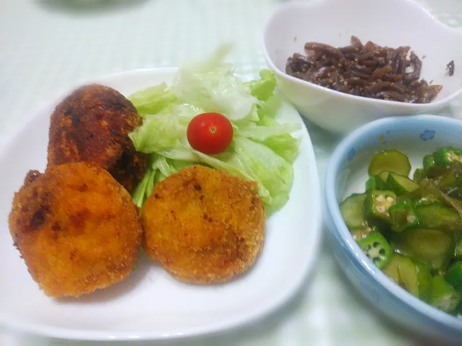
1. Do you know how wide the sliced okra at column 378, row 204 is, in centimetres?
1.7 cm.
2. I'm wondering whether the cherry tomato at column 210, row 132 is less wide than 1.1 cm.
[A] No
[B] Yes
[A] No
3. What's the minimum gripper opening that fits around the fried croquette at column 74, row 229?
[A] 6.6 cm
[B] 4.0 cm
[A] 6.6 cm
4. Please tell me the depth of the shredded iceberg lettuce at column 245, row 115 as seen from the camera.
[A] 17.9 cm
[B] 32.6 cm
[B] 32.6 cm
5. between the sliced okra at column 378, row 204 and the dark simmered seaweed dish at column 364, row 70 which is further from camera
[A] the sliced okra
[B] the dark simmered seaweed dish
[B] the dark simmered seaweed dish
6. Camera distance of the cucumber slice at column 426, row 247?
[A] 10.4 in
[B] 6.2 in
[A] 10.4 in
